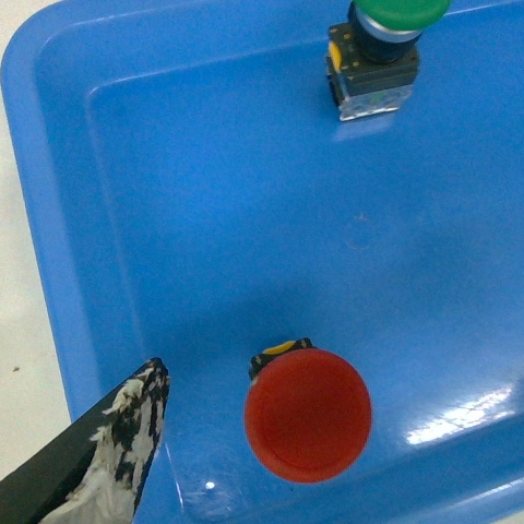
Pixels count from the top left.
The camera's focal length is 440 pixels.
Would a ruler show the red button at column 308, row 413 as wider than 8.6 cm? No.
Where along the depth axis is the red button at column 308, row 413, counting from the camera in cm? 12.9 cm.
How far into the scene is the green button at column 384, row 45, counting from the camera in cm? 17.1 cm.
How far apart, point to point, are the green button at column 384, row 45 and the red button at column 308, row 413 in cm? 14.0 cm.
